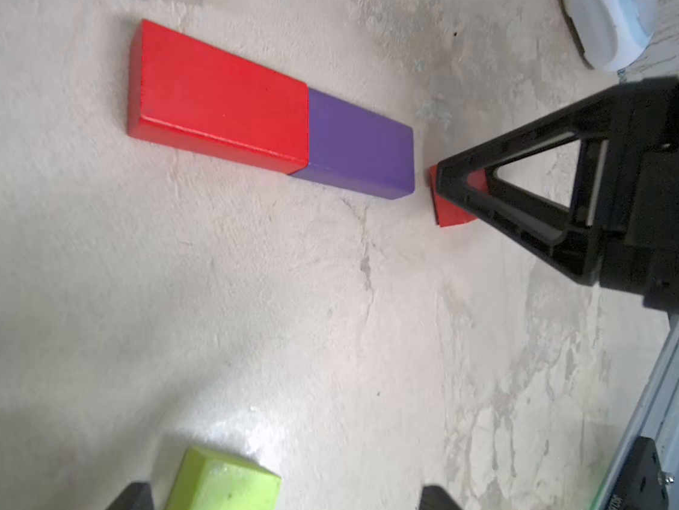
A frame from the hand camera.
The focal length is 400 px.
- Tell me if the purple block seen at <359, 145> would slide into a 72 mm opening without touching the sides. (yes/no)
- Yes.
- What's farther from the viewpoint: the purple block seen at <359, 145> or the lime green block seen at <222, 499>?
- The purple block.
